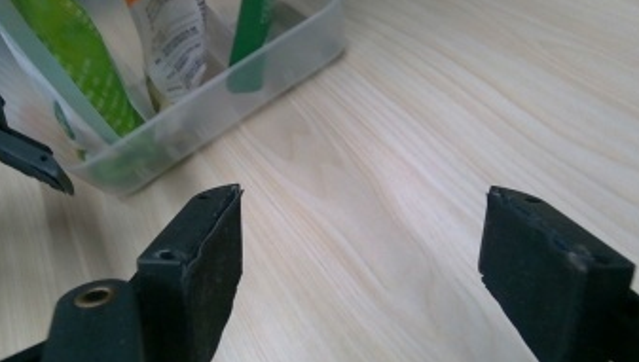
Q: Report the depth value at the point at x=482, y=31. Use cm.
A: Estimated at 30.2 centimetres.
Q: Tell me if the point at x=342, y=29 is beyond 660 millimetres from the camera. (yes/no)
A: No.
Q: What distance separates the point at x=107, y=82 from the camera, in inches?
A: The camera is 10.4 inches from the point at x=107, y=82.
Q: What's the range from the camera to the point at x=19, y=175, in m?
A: The camera is 0.353 metres from the point at x=19, y=175.
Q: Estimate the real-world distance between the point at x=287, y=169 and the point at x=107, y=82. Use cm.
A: My estimate is 12.8 centimetres.
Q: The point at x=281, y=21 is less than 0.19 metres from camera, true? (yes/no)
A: No.
